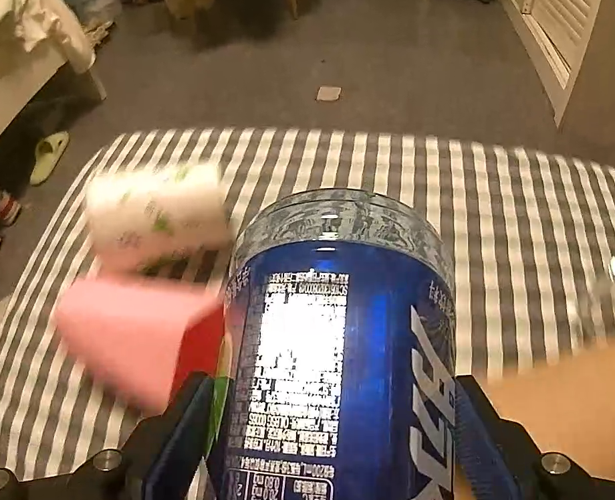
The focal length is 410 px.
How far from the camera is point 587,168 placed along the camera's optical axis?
0.285 metres

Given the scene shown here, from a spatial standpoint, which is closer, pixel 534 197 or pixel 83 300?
pixel 83 300

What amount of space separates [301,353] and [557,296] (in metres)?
0.208

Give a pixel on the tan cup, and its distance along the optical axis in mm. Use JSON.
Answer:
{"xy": [565, 411], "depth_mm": 112}

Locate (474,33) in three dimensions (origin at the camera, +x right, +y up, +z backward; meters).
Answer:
(0.707, 0.953, -1.507)

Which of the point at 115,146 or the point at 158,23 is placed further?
the point at 158,23

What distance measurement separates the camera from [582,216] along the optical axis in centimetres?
25.7

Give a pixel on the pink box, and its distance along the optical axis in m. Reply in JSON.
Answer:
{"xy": [131, 337], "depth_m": 0.167}

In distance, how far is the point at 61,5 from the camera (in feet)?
3.410

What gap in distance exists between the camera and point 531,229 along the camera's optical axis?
0.254 m

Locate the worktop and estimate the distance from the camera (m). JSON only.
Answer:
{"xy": [533, 223], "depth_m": 0.257}

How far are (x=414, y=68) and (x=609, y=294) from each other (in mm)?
1354

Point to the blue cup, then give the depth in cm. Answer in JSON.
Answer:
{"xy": [325, 411], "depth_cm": 7.9}

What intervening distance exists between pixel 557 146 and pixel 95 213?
1.249 meters

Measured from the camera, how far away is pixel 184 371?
16.1 cm

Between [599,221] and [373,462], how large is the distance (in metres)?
0.281

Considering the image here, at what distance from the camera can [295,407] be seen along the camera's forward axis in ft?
0.262

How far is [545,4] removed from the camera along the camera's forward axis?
1.236 meters

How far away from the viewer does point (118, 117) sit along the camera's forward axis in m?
1.320

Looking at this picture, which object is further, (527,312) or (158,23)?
(158,23)

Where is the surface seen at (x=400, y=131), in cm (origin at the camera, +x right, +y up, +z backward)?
(26.2, 34.1, -112.6)
